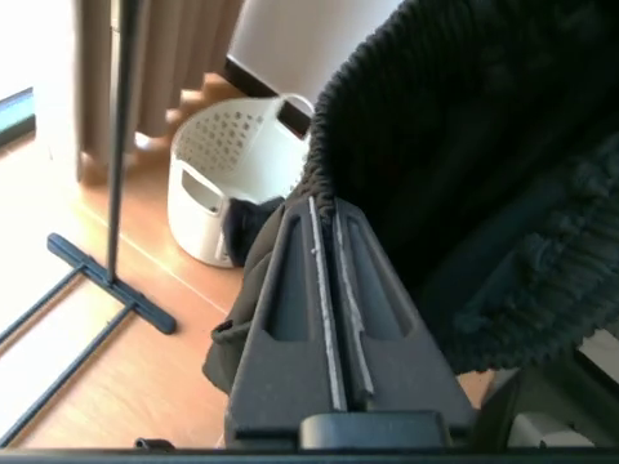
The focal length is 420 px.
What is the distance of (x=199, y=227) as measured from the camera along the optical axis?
3.487 ft

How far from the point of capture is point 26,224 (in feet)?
3.498

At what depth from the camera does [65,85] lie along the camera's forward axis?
1.005 m

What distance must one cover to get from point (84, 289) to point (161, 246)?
23.3 cm

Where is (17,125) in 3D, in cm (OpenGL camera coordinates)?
(-85.2, 31.1, -117.6)

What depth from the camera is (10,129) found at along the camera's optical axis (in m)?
1.163

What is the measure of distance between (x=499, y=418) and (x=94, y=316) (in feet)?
3.138

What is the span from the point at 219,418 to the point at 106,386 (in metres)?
0.274

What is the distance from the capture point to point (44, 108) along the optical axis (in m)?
1.093

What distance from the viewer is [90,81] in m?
0.995

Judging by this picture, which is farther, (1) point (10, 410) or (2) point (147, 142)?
(2) point (147, 142)

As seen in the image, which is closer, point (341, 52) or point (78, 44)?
point (78, 44)

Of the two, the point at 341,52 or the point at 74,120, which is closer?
the point at 74,120

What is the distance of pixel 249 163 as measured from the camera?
4.217 ft

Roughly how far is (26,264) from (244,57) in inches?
43.18

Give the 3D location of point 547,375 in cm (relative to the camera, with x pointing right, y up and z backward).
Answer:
(21.4, -13.0, -38.4)

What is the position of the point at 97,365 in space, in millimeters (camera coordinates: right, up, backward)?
(-497, -313, -956)

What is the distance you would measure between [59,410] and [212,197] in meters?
0.586

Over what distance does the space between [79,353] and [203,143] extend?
0.621 metres

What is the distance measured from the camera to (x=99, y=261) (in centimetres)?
108.9

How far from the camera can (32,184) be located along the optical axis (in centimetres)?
113.3
